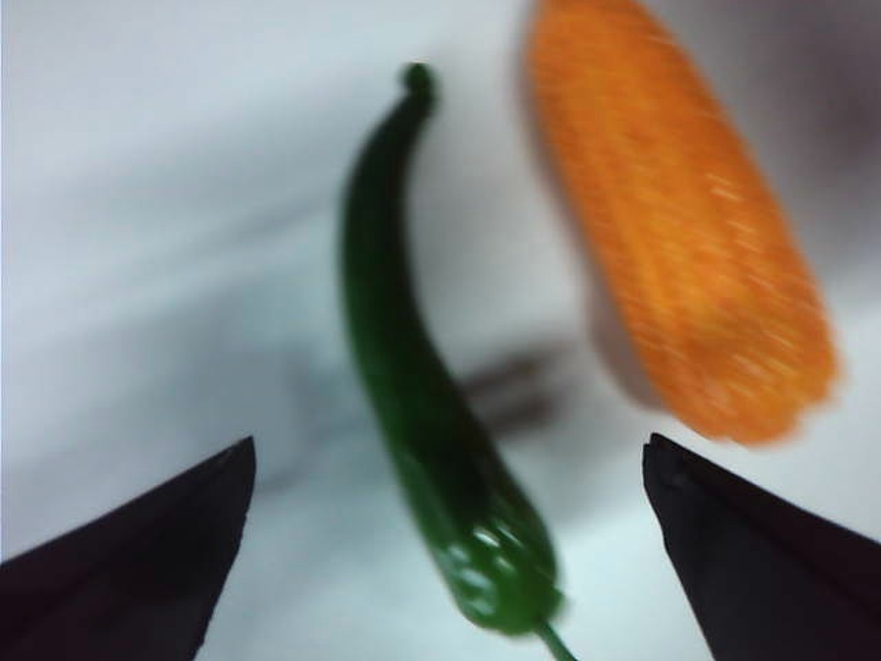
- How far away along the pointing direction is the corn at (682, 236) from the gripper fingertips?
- about 4 cm
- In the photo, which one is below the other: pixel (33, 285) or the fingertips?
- the fingertips
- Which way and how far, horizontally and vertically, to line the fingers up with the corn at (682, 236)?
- right by 6 cm, up by 4 cm
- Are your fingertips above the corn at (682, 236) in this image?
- no
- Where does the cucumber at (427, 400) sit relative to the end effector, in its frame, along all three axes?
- left by 1 cm, up by 0 cm, forward by 3 cm
